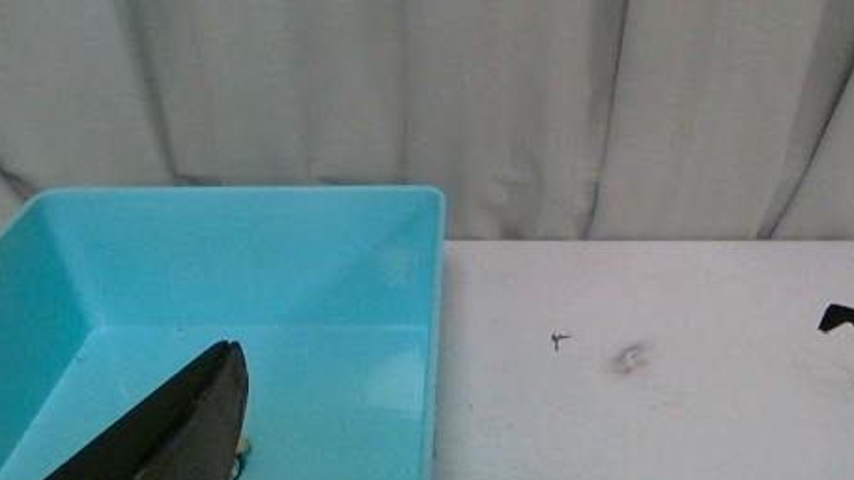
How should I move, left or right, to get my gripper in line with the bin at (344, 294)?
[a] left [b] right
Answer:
a
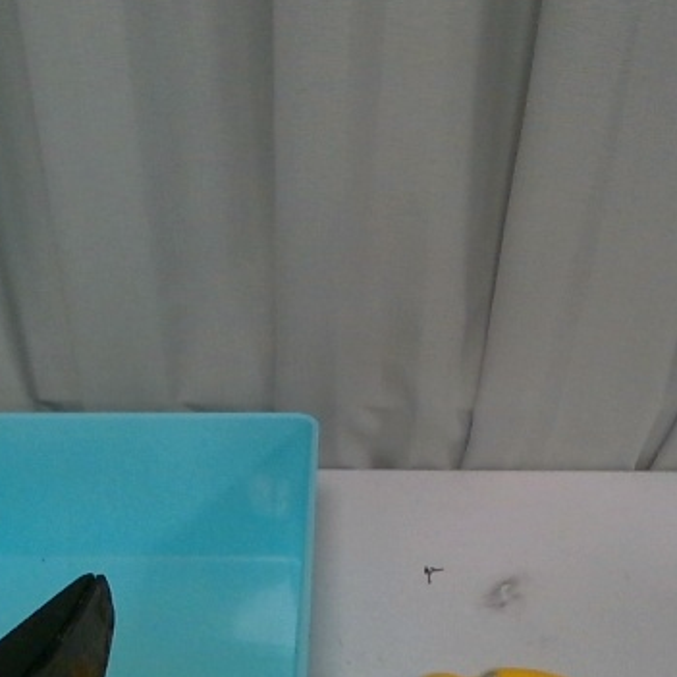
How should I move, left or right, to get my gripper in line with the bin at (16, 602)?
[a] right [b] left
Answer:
b
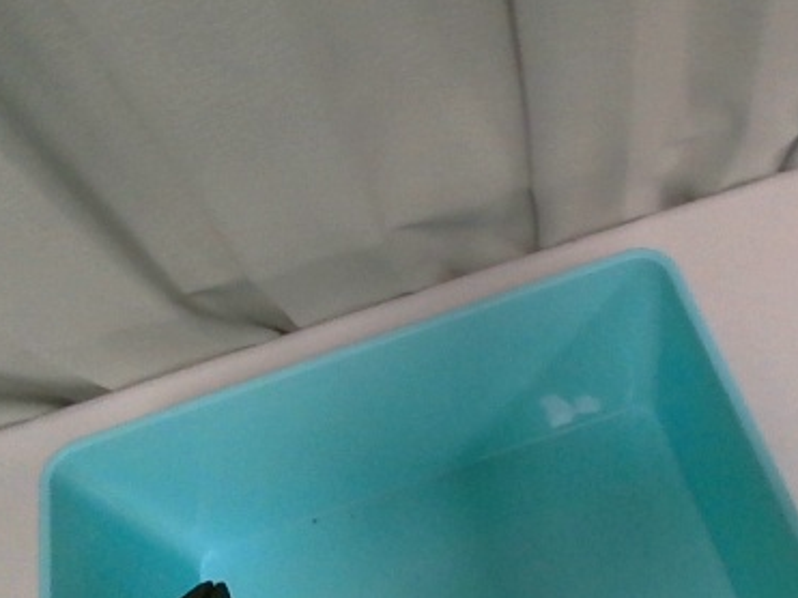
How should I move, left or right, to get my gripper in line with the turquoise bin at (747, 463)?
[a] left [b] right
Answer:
b
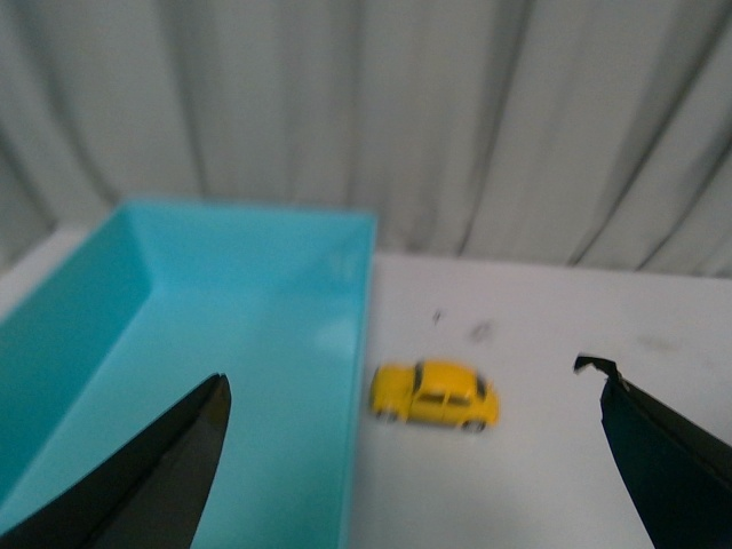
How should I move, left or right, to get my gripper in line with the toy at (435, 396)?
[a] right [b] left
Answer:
a
